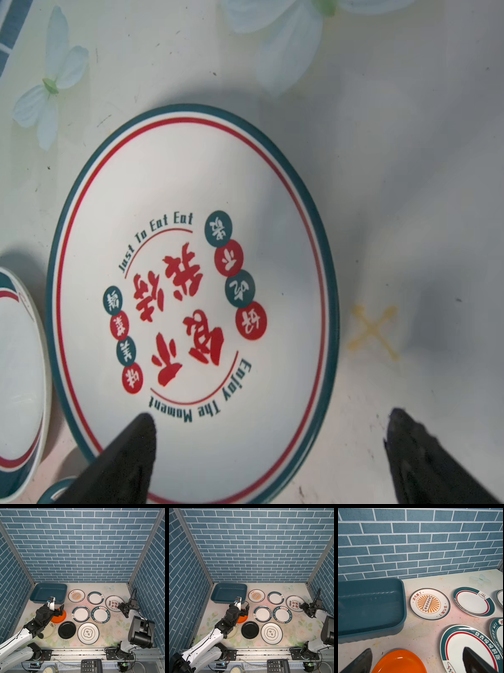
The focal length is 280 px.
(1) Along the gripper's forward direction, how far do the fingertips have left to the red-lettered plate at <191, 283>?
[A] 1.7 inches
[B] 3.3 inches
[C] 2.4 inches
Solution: B
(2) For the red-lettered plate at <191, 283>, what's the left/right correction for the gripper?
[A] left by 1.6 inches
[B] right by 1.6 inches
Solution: A
